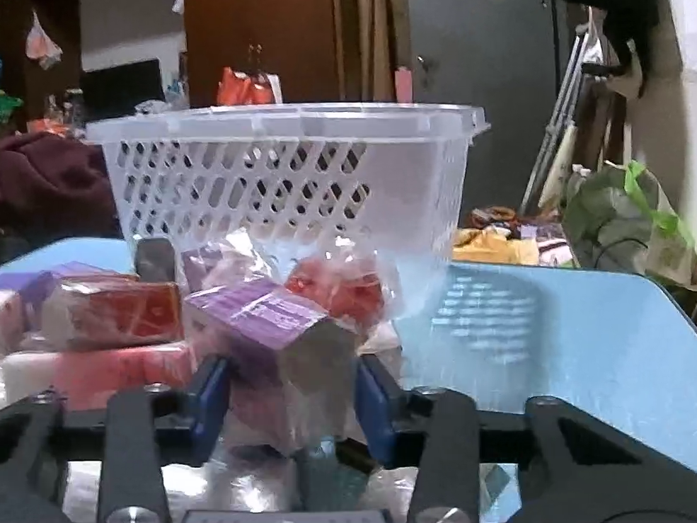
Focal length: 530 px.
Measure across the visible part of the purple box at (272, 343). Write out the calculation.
Real span ≈ 4.9 cm
Edge pixels: (235, 284), (332, 435)
Span in the image = √((332 − 235)² + (435 − 284)²) = 179 px
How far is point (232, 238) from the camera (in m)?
0.277
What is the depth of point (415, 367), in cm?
27.6
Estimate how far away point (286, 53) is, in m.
2.450
